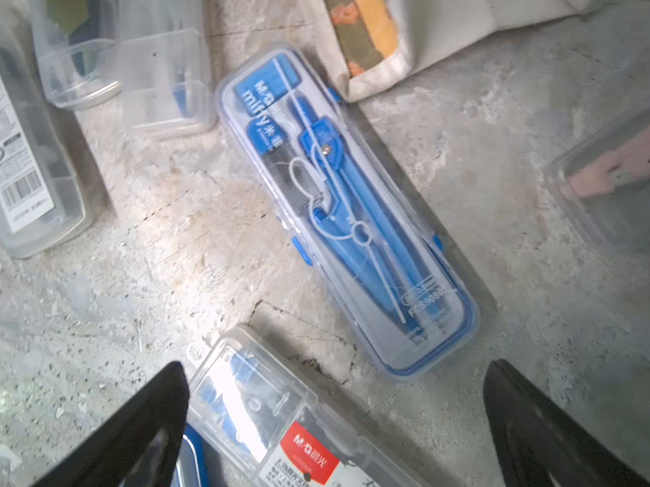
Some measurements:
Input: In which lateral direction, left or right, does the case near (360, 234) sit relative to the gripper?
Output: Right
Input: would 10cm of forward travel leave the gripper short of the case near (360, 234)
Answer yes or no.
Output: No
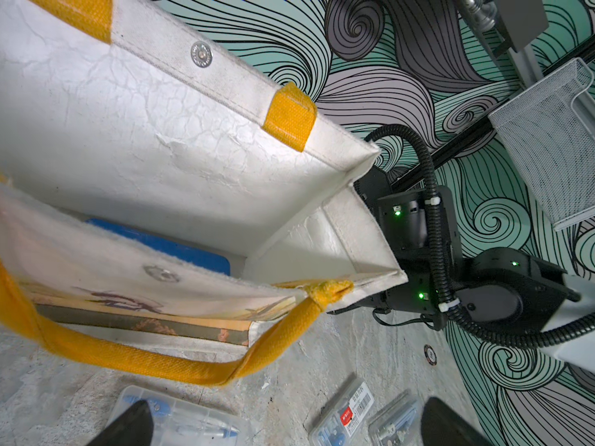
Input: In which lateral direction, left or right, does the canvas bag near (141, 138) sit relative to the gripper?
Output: Left
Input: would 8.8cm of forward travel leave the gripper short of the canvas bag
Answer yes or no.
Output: Yes
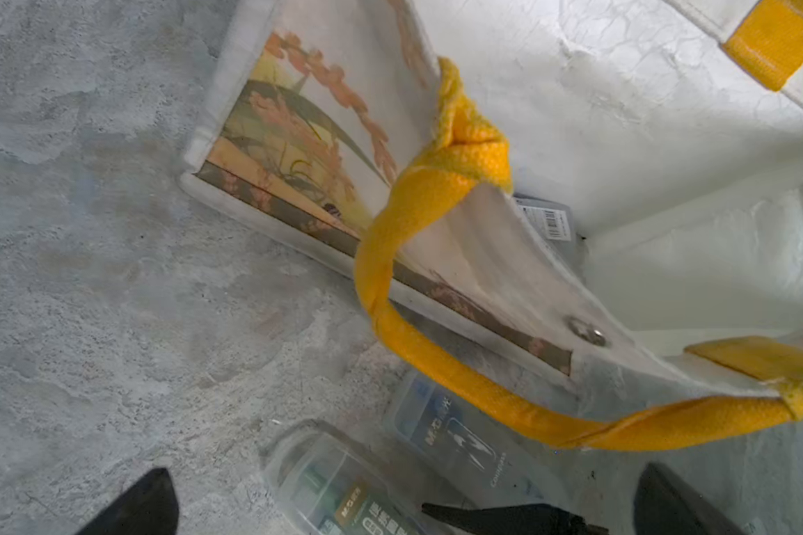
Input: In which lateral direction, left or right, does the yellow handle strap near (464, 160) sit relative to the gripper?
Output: Right
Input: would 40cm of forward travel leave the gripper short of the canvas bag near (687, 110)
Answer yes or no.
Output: No
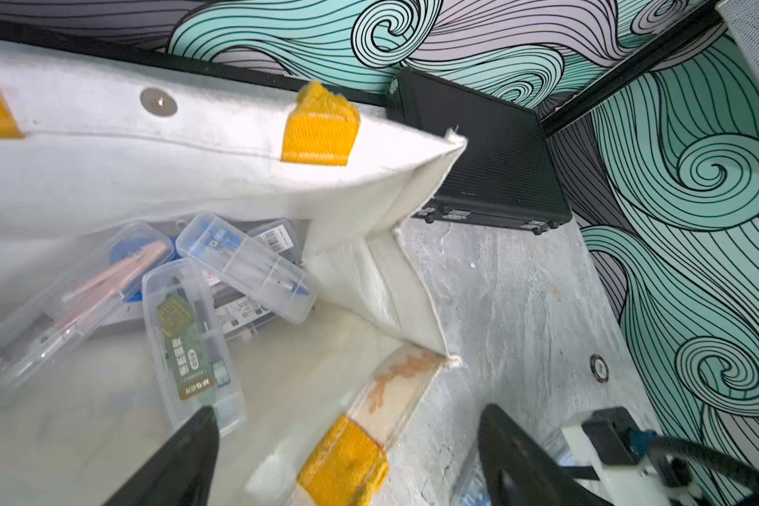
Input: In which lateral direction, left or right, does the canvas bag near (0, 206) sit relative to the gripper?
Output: Left
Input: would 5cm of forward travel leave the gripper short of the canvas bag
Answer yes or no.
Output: Yes
